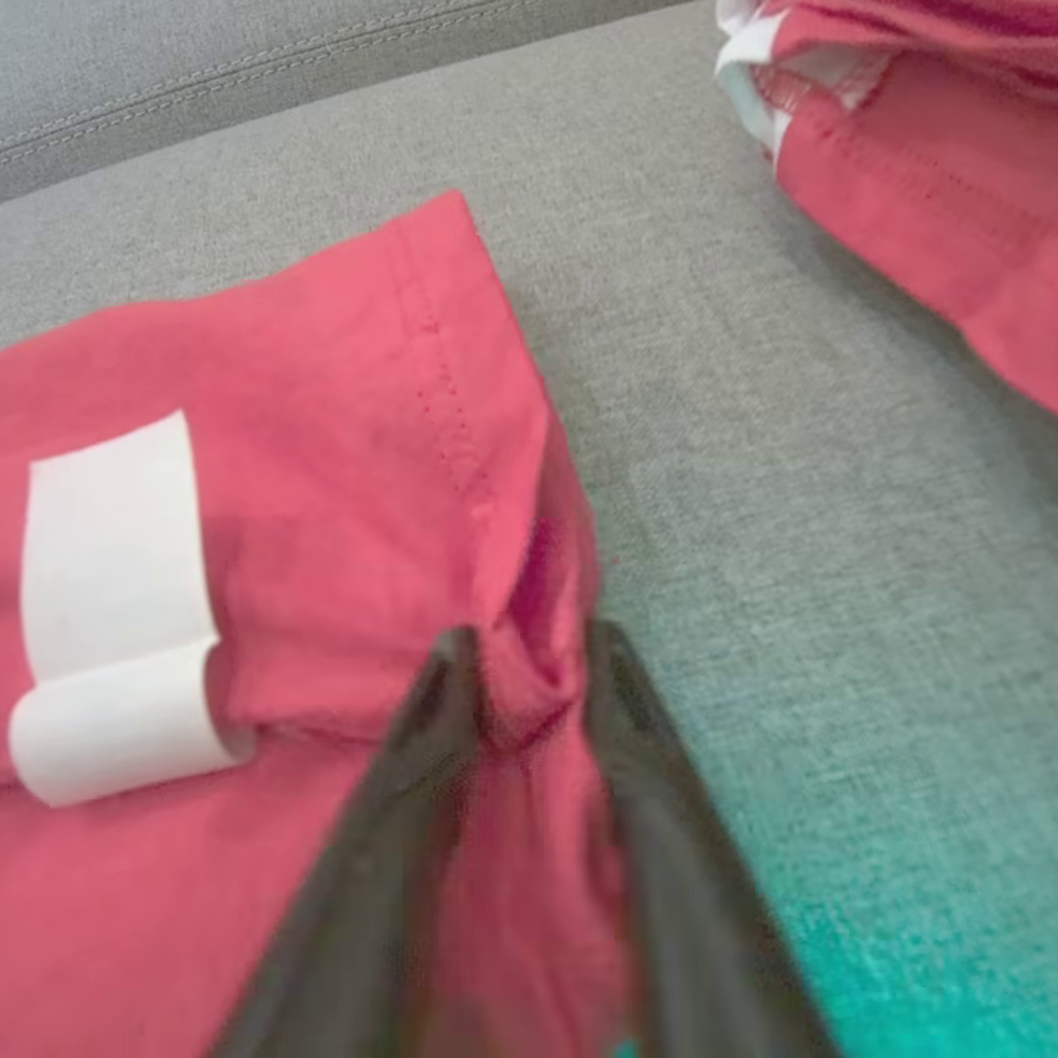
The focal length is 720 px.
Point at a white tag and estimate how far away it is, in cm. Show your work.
Pixel: (116, 588)
Edges: (75, 451), (133, 787)
Span in pixels = sqrt((133 - 75)^2 + (787 - 451)^2) = 341 px
True span: about 4.9 cm
Distance = focal length * true span / span in pixels = 720 * 4.9 / 341 = 10.3 cm
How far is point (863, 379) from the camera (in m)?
0.119
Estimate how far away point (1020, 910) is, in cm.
8.1
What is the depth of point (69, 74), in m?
0.334
